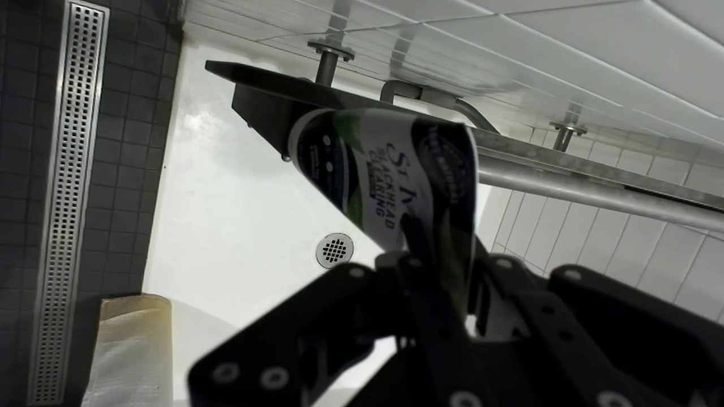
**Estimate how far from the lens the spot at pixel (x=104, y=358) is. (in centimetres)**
79.4 cm

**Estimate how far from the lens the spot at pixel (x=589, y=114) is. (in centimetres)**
51.9 cm

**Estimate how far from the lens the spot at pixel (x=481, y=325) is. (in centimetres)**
13.1 cm

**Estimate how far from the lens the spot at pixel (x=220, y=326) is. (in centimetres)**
114.5 cm

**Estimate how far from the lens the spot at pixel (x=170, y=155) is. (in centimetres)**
96.3 cm

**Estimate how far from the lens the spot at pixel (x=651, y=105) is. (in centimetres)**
34.2 cm

